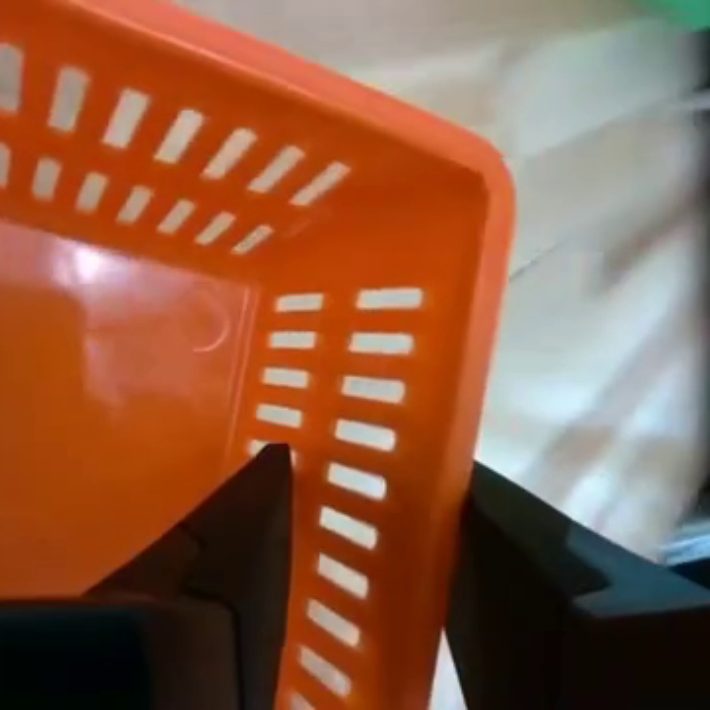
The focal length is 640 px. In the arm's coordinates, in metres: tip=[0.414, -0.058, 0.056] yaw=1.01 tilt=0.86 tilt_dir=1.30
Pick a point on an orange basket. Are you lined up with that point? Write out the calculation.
Orange basket: at (14, 355)
Where the gripper would land, going straight down: (352, 473)
Gap right in the image: about -0.026 m
Gap up in the image: about 0.018 m
Image right, in the arm's axes = (cos(yaw), sin(yaw)) = (cos(1.01), sin(1.01)) = (0.532, 0.847)
Image up, in the arm's axes = (-sin(yaw), cos(yaw)) = (-0.847, 0.532)
Move = gap right * image right + gap up * image up = -0.026 * (0.532, 0.847) + 0.018 * (-0.847, 0.532) = (-0.029, -0.012) m
Target = tip + move = (0.414, -0.058) + (-0.029, -0.012) = (0.385, -0.070) m
Distance to move = sqrt((-0.029)^2 + (-0.012)^2) = 0.031 m
Lined up (within 0.02 m)? 0.031 >= 0.02, so no
